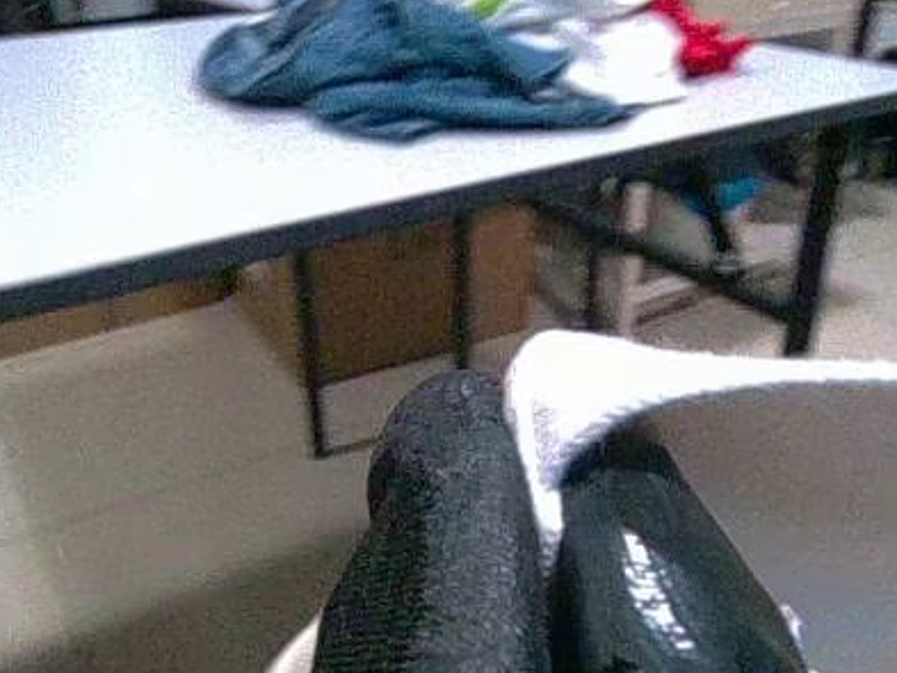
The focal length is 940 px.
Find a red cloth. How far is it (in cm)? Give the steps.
Pixel: (708, 53)
Endpoints: (648, 6), (731, 66)
Size in the image = sqrt((731 - 648)**2 + (66 - 6)**2) = 102 px
True size ~ 8.9 cm
Distance = focal length * true size / size in the image = 940 * 8.9 / 102 = 82.0 cm
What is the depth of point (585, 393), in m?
0.077
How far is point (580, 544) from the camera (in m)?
0.066
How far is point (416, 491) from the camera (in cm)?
6.8
